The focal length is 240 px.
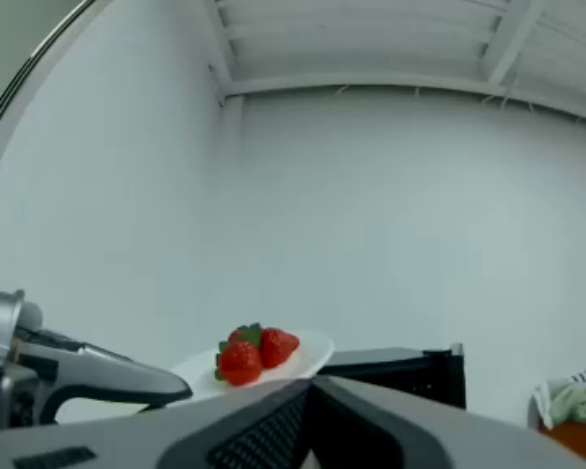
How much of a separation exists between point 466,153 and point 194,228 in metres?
1.67

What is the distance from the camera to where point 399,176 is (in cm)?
130.7

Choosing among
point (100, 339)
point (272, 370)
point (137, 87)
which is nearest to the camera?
point (272, 370)

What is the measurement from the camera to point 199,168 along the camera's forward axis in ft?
4.22

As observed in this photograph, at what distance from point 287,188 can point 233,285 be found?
598mm

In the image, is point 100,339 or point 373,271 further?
point 373,271

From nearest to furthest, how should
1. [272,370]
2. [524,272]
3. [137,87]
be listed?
[272,370]
[137,87]
[524,272]

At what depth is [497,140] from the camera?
131.9 cm

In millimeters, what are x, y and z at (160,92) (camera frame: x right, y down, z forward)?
(-582, -623, 941)

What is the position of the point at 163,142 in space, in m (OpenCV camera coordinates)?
(-0.563, -0.402, 0.988)

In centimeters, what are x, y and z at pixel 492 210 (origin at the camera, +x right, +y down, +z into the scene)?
(115.8, -15.8, 117.2)

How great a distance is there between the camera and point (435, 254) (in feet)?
3.74

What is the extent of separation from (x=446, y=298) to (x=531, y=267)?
61.3 centimetres

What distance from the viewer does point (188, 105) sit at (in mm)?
1168

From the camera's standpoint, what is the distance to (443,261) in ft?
3.68

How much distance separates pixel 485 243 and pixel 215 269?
1.47m

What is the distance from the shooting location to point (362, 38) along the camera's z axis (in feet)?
4.35

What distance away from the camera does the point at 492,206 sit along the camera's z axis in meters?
1.18

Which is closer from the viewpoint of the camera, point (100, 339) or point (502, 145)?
point (100, 339)

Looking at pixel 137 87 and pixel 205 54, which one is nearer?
pixel 137 87

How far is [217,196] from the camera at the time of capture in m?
1.37

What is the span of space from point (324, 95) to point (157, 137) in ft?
3.75

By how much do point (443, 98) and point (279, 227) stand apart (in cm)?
151.1
